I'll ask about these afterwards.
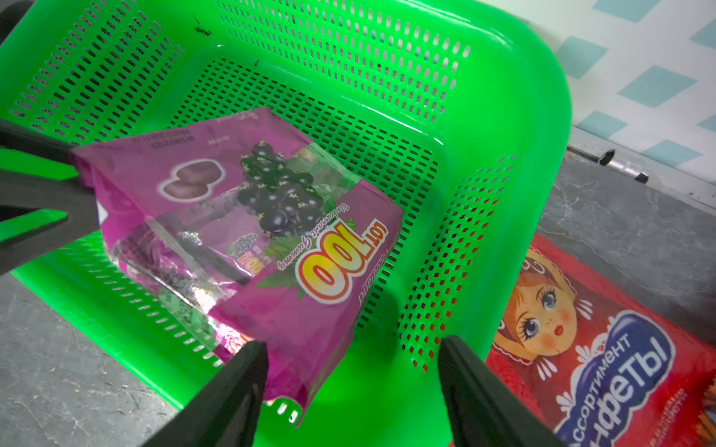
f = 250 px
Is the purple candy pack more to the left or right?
left
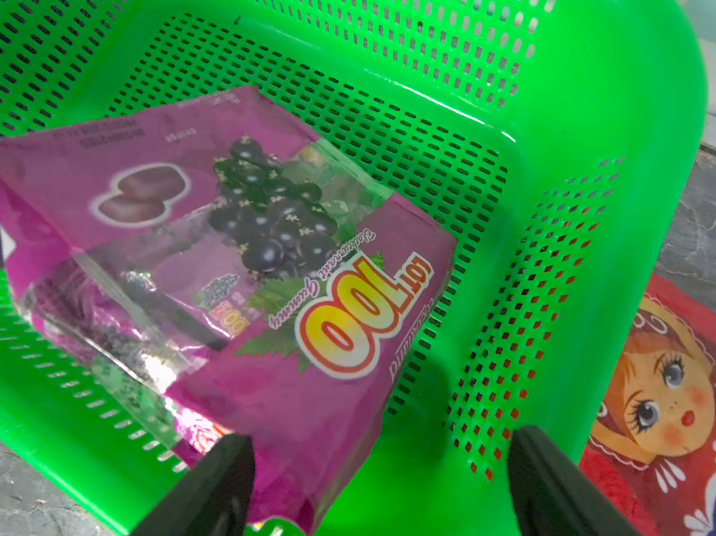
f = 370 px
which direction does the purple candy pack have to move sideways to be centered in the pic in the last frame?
right
